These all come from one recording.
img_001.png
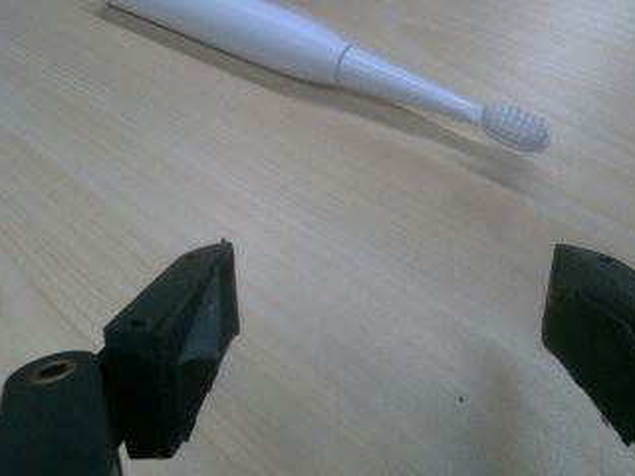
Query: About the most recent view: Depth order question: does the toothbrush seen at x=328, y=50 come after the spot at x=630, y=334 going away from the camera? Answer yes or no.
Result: yes
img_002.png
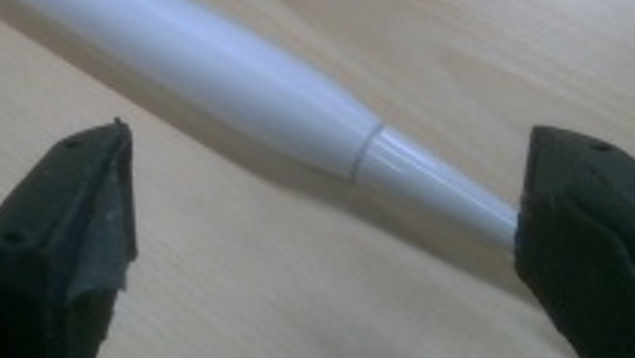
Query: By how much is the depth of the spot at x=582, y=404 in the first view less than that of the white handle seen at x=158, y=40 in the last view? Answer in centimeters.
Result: 5.7 cm
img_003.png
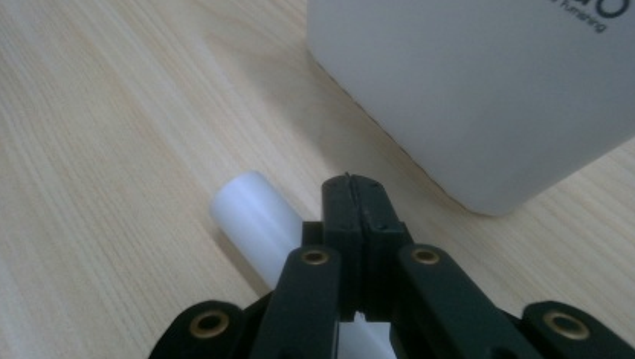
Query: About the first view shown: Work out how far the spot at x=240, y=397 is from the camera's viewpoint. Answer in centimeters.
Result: around 12.6 cm
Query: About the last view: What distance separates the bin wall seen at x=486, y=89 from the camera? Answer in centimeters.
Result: around 10.5 cm
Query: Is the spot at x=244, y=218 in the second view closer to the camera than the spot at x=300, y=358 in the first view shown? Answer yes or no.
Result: no
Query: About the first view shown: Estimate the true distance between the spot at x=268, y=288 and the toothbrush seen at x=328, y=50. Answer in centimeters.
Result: around 9.8 cm
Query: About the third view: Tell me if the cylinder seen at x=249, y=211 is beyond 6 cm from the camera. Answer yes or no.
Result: yes
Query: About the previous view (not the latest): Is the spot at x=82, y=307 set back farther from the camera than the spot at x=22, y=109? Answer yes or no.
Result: no
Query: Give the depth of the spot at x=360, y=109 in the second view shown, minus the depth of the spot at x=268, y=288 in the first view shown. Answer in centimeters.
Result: 2.2 cm
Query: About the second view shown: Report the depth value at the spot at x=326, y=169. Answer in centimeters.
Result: around 17.0 cm
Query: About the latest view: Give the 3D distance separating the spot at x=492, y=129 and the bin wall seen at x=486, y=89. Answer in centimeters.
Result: around 1.5 cm
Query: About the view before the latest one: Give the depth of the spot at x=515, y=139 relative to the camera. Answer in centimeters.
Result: around 18.6 cm
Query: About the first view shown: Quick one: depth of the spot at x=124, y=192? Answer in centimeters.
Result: around 16.9 cm
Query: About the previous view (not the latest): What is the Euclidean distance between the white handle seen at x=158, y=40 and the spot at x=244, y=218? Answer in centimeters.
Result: around 5.4 cm
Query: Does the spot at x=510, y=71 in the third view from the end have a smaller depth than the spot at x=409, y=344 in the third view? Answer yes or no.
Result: no
